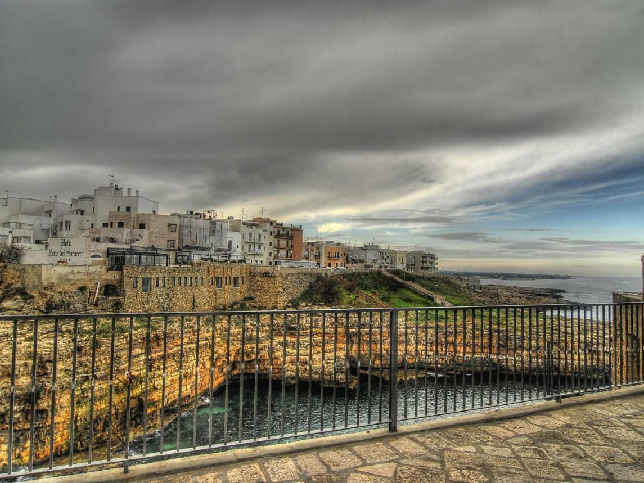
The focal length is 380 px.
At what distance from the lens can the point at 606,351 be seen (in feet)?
19.0

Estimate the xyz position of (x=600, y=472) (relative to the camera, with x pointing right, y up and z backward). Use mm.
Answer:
(2034, -1687, -2750)

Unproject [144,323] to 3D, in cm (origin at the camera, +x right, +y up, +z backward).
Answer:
(-937, -436, -2041)

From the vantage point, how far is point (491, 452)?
3063 mm

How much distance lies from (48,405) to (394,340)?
15.4 meters

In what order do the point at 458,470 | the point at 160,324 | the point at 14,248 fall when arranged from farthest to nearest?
the point at 14,248 > the point at 160,324 > the point at 458,470

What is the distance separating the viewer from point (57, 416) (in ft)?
43.1

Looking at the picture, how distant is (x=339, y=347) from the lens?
86.1 ft

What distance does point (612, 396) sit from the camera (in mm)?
4398

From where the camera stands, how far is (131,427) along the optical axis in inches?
622

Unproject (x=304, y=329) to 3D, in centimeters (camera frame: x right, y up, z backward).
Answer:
(-96, -472, -2052)

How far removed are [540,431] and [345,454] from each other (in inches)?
73.3

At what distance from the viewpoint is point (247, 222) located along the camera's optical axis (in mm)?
51982

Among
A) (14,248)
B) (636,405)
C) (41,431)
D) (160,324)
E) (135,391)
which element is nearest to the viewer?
(636,405)

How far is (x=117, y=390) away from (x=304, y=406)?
9898 millimetres

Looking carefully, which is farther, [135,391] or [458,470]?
[135,391]

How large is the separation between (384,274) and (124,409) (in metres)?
34.8

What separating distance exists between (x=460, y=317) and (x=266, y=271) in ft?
53.8

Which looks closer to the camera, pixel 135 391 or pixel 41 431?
pixel 41 431

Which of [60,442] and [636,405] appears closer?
[636,405]

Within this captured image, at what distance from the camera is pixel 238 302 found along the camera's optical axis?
31354mm

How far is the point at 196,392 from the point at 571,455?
3160 mm

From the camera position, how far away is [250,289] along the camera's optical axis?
33.3 m
